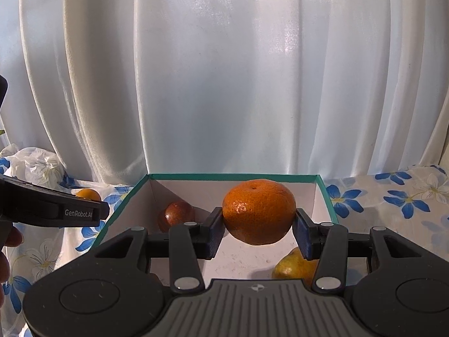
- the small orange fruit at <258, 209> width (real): 0.04 m
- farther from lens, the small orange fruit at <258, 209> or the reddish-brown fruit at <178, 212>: The reddish-brown fruit
